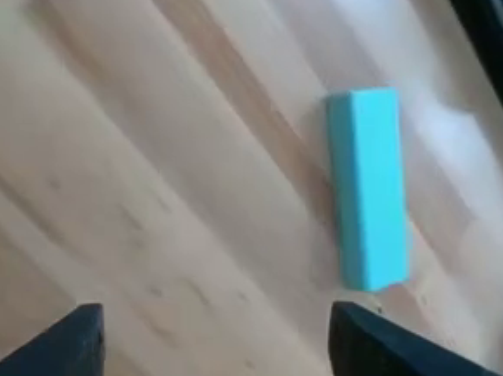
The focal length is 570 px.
> Tell me the actual length of the teal block. Report lengths in inches. Roughly is fine. Write numbers in words.
Four inches.
> Could a parallel gripper set to 0.5 inches close around the teal block? Return a boolean.
False
> Range to the teal block? Report lengths in inches. Roughly is fine. Write numbers in words.
Ten inches.
